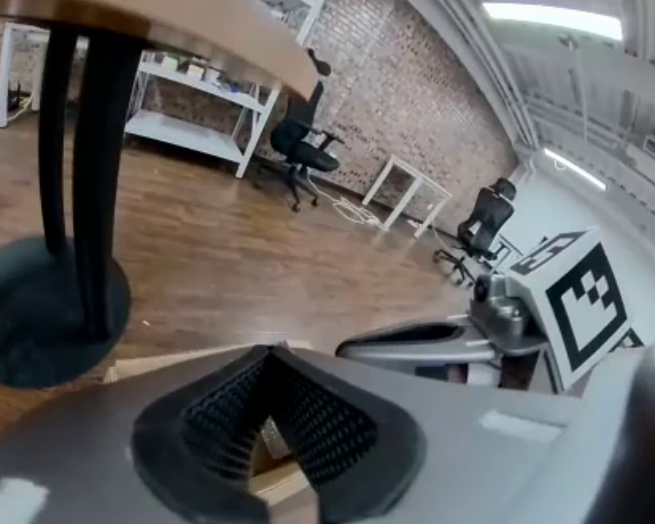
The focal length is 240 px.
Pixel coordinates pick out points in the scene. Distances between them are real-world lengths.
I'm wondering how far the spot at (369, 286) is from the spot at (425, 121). 8.2 feet
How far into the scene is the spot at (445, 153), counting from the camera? 11.0 feet
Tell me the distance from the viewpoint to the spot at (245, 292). 3.1 feet
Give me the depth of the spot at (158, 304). 2.2 feet
